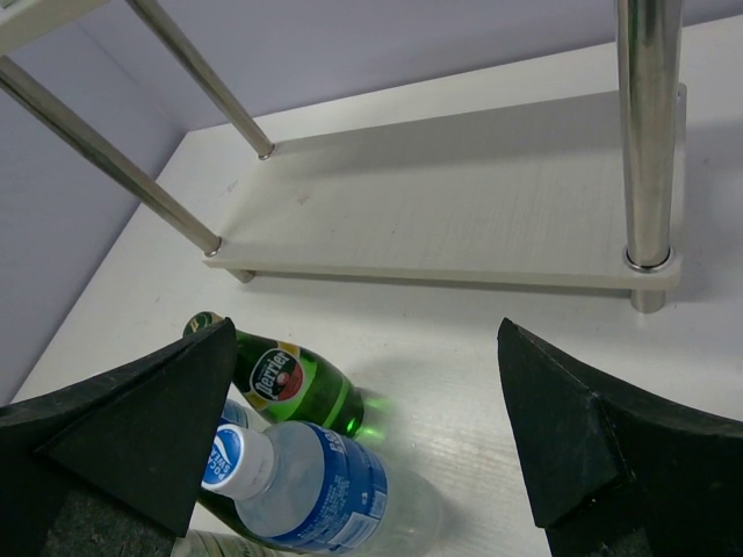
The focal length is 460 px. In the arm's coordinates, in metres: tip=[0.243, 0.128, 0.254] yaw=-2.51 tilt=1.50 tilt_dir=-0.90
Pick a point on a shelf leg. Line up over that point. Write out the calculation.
Shelf leg: at (648, 34)
Where the gripper would land: (530, 479)
Gap right in the image ≈ 0.119 m
Gap up in the image ≈ 0.122 m
Image right, in the arm's axes = (cos(yaw), sin(yaw)) = (cos(-2.51), sin(-2.51)) = (-0.807, -0.590)
Image up, in the arm's axes = (-sin(yaw), cos(yaw)) = (0.590, -0.807)
Move = gap right × image right + gap up × image up = 0.119 × (-0.807, -0.590) + 0.122 × (0.590, -0.807) = (-0.024, -0.169) m
New position = tip + move = (0.243, 0.128) + (-0.024, -0.169) = (0.219, -0.041) m
Distance to move = √((-0.024)² + (-0.169)²) = 0.171 m
Already lined up (within 0.02 m)? 0.171 ≥ 0.02, so no
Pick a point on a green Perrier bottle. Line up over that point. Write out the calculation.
Green Perrier bottle: at (287, 382)
Where the gripper would land: (530, 479)
Gap right in the image ≈ -0.143 m
Gap up in the image ≈ 0.059 m
Image right, in the arm's axes = (cos(yaw), sin(yaw)) = (cos(-2.51), sin(-2.51)) = (-0.807, -0.590)
Image up, in the arm's axes = (-sin(yaw), cos(yaw)) = (0.590, -0.807)
Move = gap right × image right + gap up × image up = -0.143 × (-0.807, -0.590) + 0.059 × (0.590, -0.807) = (0.150, 0.037) m
New position = tip + move = (0.243, 0.128) + (0.150, 0.037) = (0.393, 0.165) m
Distance to move = √(0.150² + 0.037²) = 0.154 m
Already lined up (within 0.02 m)? 0.154 ≥ 0.02, so no
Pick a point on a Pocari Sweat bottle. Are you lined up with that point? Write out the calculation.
Pocari Sweat bottle: at (310, 492)
Where the gripper would land: (530, 479)
Gap right in the image ≈ -0.077 m
Gap up in the image ≈ -0.029 m
Image right, in the arm's axes = (cos(yaw), sin(yaw)) = (cos(-2.51), sin(-2.51)) = (-0.807, -0.590)
Image up, in the arm's axes = (-sin(yaw), cos(yaw)) = (0.590, -0.807)
Move = gap right × image right + gap up × image up = -0.077 × (-0.807, -0.590) + (-0.029) × (0.590, -0.807) = (0.045, 0.069) m
New position = tip + move = (0.243, 0.128) + (0.045, 0.069) = (0.288, 0.197) m
Distance to move = √(0.045² + 0.069²) = 0.082 m
Lined up (within 0.02 m)? 0.082 ≥ 0.02, so no
